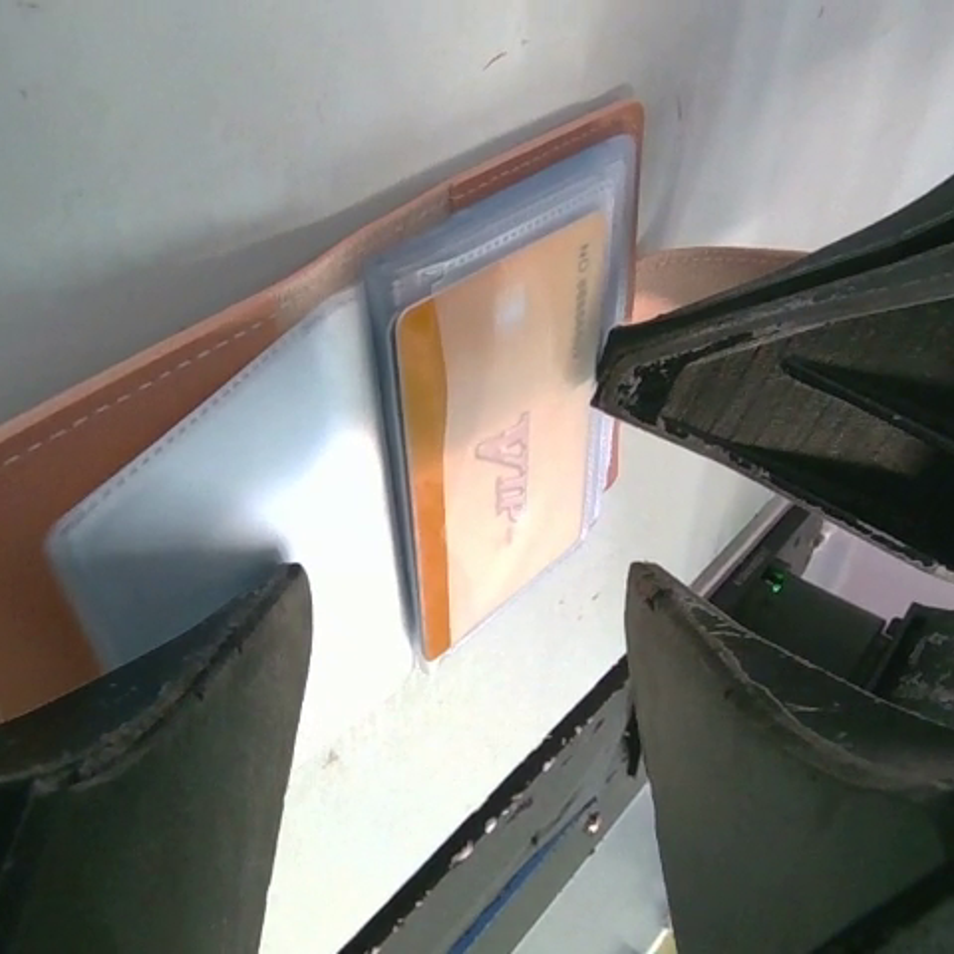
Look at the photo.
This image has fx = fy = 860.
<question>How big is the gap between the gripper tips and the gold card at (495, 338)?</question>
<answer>1.8 in.</answer>
